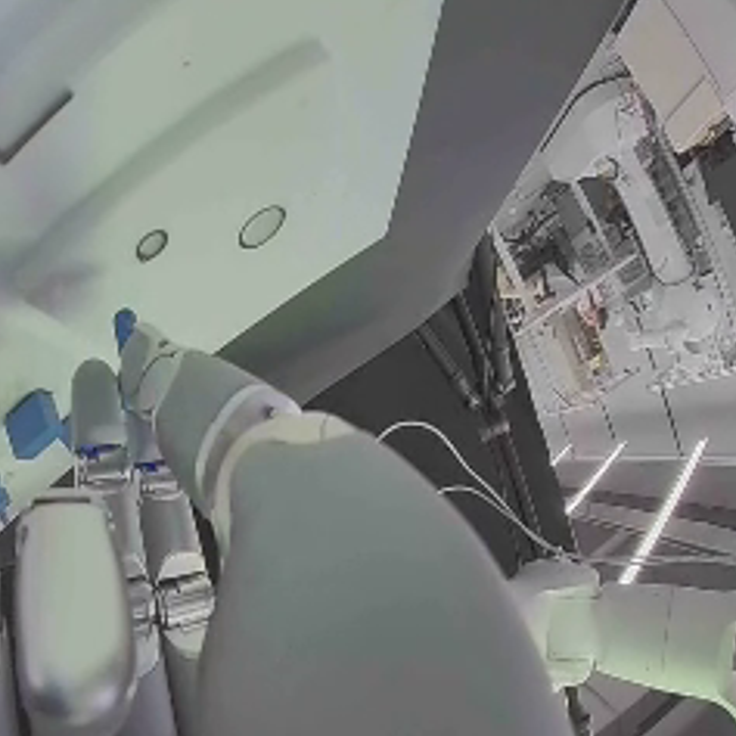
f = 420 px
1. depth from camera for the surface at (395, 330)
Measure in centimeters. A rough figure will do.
Roughly 61cm.
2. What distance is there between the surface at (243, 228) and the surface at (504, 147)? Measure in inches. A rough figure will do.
Around 8in.
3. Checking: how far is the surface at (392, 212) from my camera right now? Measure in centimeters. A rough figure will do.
Roughly 26cm from the viewpoint.
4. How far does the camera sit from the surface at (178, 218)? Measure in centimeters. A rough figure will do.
Close to 13cm.
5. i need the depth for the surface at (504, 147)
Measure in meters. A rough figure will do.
Its depth is about 0.28m.
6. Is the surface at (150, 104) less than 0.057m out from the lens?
No.
